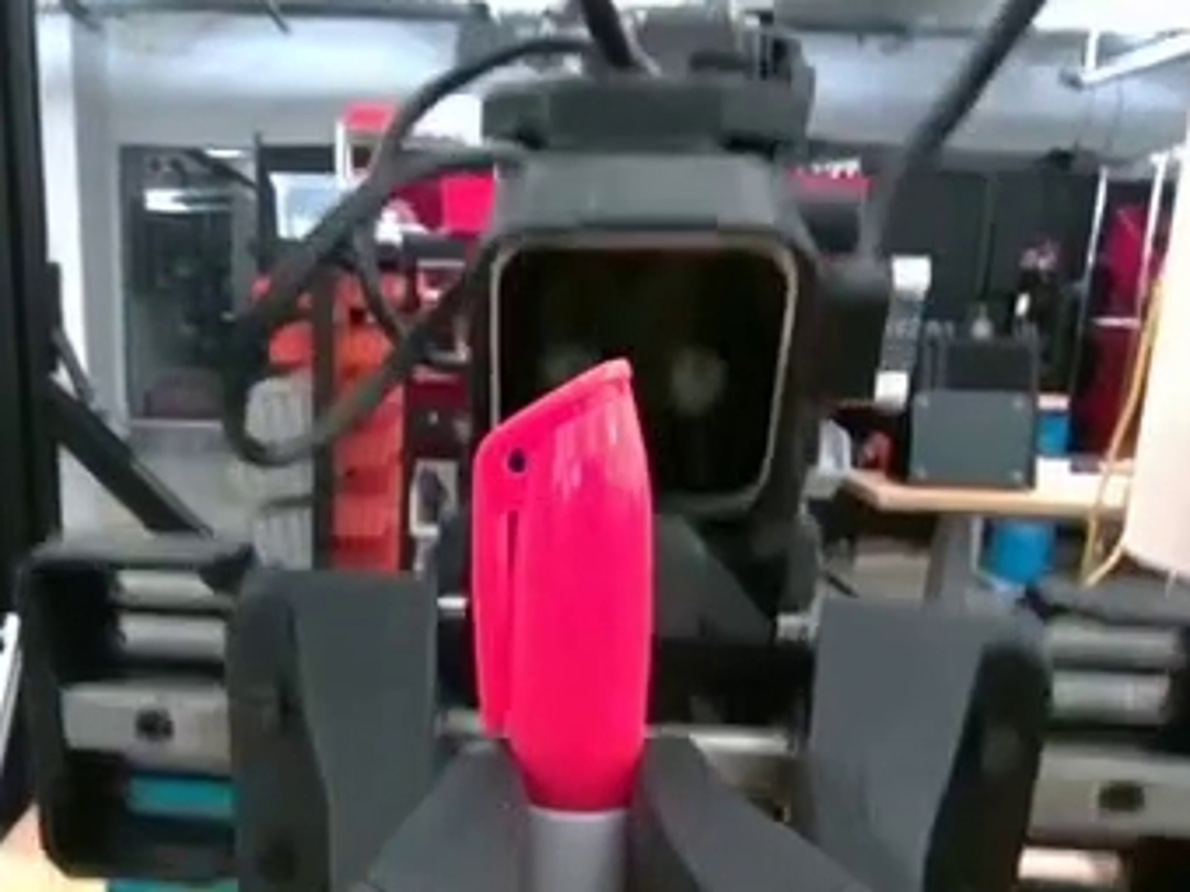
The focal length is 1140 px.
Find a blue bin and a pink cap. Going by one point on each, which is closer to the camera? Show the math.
Blue bin: pixel (1016, 550), depth ≈ 366.2 cm
Pink cap: pixel (558, 480), depth ≈ 9.8 cm
Compare the depths: 9.8 < 366.2
Closer: pink cap
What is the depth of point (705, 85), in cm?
21.5
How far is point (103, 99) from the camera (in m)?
4.732
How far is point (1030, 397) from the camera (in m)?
2.177
